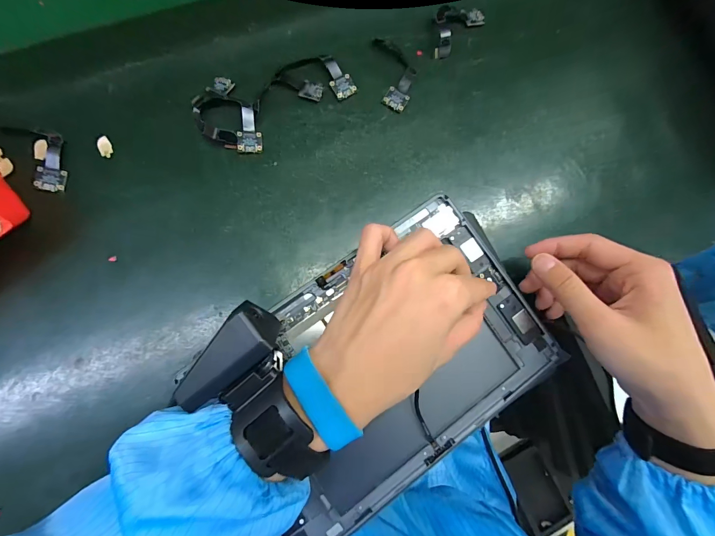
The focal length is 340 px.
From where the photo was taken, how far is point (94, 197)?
28.2 cm

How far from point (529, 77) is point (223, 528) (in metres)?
0.435

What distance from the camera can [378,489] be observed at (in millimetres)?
255

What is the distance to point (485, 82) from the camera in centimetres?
32.9

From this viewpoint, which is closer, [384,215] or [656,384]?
[656,384]

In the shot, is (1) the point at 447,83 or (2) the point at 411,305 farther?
(1) the point at 447,83

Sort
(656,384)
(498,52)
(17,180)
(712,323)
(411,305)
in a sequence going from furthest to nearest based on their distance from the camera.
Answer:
(712,323) > (498,52) > (17,180) > (656,384) > (411,305)

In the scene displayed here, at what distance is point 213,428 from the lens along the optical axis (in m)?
0.194

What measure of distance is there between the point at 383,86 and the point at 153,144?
8.43 inches

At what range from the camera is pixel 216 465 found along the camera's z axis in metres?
0.177

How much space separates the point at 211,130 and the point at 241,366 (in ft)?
0.670

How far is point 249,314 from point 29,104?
28.2cm

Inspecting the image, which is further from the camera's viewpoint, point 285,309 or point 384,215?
point 384,215

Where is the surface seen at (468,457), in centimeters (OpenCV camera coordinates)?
(13.0, 22.2, 39.9)

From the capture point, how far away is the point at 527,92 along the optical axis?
335 millimetres

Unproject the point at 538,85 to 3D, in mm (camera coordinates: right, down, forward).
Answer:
(181, -182, 339)

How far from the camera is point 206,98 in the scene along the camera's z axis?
0.296m

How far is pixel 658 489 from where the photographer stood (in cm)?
23.6

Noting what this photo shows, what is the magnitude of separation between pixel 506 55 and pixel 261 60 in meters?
0.236

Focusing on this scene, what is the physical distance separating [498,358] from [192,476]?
9.02 inches

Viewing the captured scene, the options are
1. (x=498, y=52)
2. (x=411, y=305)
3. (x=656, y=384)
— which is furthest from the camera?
(x=498, y=52)

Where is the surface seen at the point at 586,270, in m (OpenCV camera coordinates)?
(0.183, 0.002, 0.272)

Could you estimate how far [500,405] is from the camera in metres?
0.269
